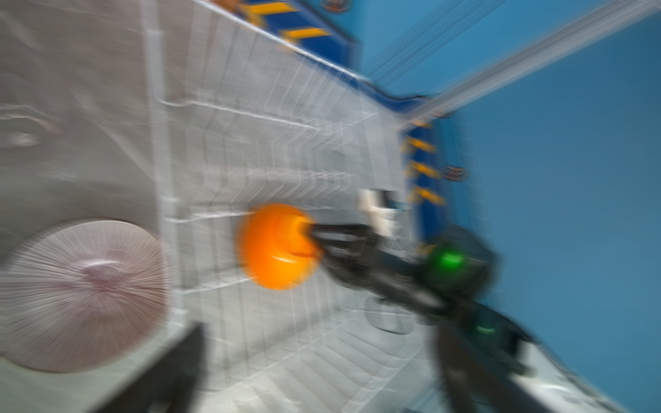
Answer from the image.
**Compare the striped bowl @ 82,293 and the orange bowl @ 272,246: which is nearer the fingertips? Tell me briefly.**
Looks like the orange bowl.

